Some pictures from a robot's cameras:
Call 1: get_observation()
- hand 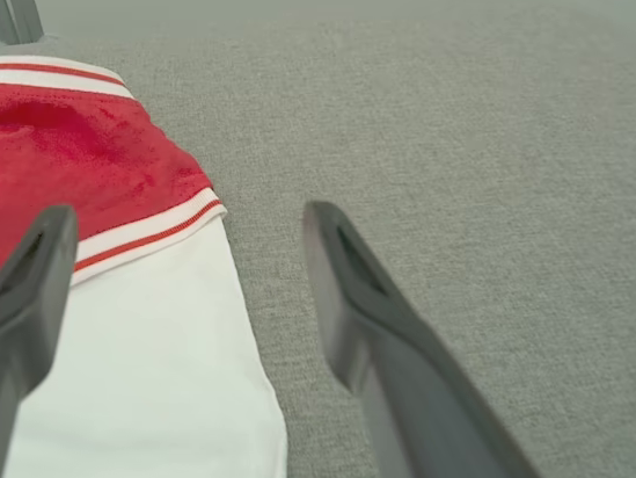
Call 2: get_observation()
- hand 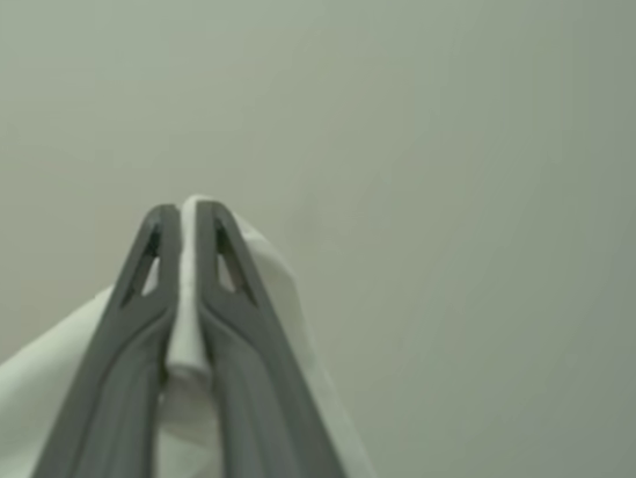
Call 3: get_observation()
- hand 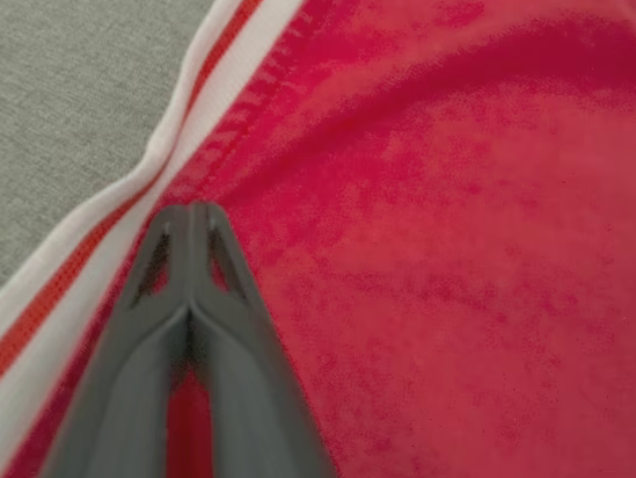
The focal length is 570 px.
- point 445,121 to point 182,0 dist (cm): 10
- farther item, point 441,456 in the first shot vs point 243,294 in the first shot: point 243,294 in the first shot
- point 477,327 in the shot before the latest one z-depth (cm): 52
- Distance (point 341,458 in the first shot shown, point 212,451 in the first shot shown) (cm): 4
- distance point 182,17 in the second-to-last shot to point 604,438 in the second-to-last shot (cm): 49
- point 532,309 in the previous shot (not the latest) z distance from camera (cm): 53
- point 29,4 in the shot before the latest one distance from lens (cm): 46
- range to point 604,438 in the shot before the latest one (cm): 53
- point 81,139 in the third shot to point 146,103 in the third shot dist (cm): 2
